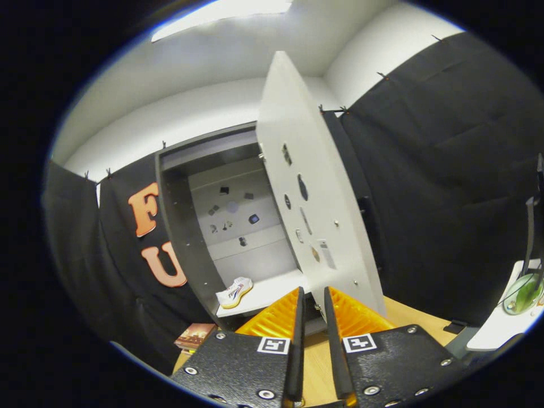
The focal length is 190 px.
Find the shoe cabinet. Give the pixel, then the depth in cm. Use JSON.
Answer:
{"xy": [182, 238], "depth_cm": 53.0}

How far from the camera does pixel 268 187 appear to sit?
32.19 inches

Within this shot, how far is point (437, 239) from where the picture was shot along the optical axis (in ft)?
1.997

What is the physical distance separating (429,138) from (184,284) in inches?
57.06

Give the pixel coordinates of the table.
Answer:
(399, 317)

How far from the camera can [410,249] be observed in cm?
78.2

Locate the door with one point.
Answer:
(313,198)

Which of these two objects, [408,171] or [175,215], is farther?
[408,171]

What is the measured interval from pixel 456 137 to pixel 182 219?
111.1cm

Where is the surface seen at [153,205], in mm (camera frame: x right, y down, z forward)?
(-628, 3, 832)

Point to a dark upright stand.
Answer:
(540,226)

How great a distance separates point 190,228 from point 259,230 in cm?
28.6

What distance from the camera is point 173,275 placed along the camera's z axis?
80.1 cm

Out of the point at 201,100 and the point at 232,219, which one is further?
the point at 201,100

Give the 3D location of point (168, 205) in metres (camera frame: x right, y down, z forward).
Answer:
(-0.319, 0.001, 0.502)

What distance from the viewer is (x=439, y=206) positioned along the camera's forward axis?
0.588 metres

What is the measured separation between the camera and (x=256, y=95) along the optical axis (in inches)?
54.94

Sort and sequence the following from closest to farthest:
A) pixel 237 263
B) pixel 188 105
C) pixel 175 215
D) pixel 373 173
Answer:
pixel 175 215, pixel 237 263, pixel 373 173, pixel 188 105

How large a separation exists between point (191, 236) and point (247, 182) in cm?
36.2

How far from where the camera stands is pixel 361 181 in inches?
39.34

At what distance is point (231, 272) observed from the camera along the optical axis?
71.1 cm
